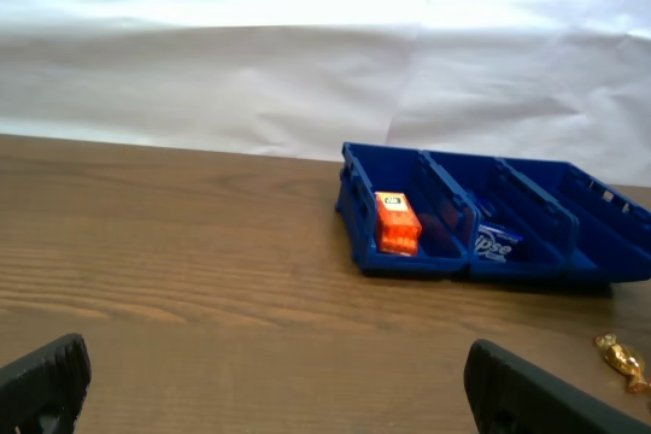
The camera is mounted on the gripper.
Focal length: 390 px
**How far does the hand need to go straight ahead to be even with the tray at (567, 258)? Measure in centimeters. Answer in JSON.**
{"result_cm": 26.5}

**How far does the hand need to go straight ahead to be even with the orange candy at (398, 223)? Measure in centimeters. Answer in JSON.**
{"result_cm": 29.6}

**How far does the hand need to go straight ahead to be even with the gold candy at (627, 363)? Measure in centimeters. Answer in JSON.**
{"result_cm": 17.8}

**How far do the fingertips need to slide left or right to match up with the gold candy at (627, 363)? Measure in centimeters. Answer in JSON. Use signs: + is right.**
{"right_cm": 28.2}

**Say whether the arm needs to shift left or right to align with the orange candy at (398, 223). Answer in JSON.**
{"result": "right"}

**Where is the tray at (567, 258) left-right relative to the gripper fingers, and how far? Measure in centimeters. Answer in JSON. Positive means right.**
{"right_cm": 27.2}

